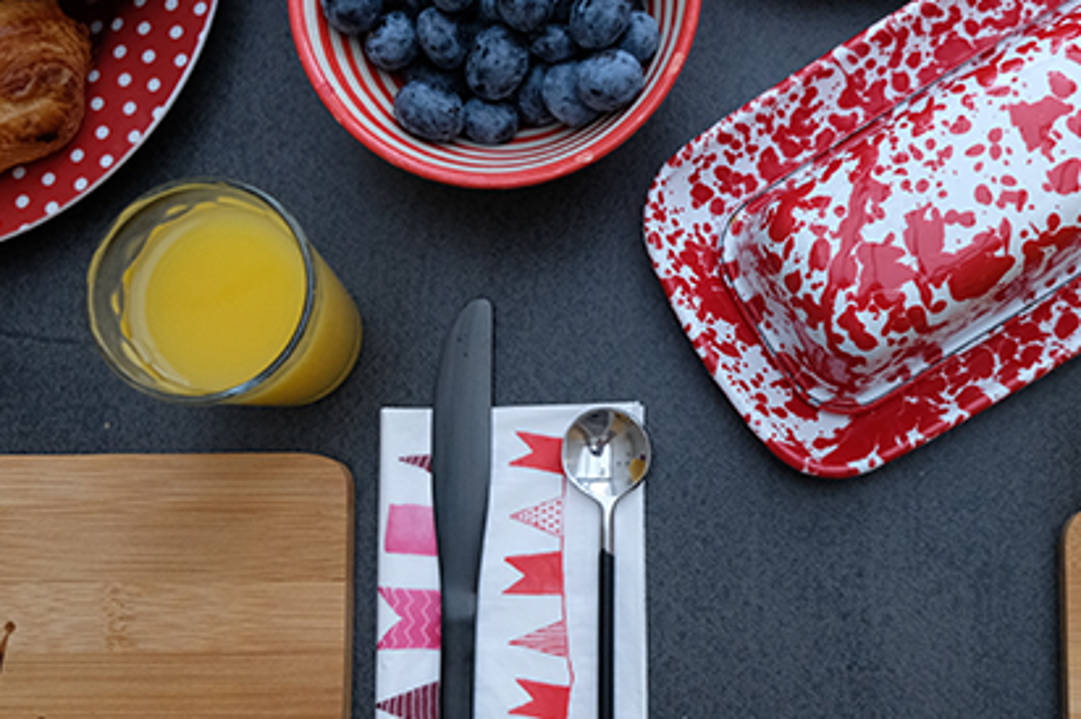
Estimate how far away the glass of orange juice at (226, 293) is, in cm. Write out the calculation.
Opposite edges: (87, 308), (358, 308)
Real span: about 8.1 cm
Apparent span = 358 - 87 = 271 px
Focal length: about 1640 px
Distance = focal length * real span / apparent span = 1640 * 8.1 / 271 = 49.0 cm
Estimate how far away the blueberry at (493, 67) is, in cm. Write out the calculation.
Opposite edges: (497, 25), (497, 101)
Real span: about 2.2 cm
Apparent span = 101 - 25 = 76 px
Distance = focal length * real span / apparent span = 1640 * 2.2 / 76 = 47.5 cm
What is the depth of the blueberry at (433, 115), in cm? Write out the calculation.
Opposite edges: (394, 111), (463, 111)
Real span: about 2.0 cm
Apparent span = 463 - 394 = 69 px
Distance = focal length * real span / apparent span = 1640 * 2.0 / 69 = 47.5 cm
